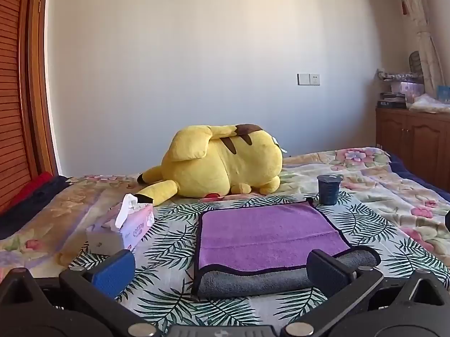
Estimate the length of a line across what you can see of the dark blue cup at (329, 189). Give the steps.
Real span ≈ 7.9 cm
Edges: (329, 174), (329, 205)
Span in the image = 205 - 174 = 31 px
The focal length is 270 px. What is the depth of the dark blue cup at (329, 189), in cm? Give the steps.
Depth = focal length * real span / span in the image = 270 * 7.9 / 31 = 68.8 cm
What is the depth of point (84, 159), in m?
1.79
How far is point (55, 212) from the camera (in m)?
0.66
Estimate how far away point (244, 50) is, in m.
1.62
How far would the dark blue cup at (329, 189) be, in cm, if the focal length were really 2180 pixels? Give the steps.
Depth = focal length * real span / span in the image = 2180 * 7.9 / 31 = 555.5 cm
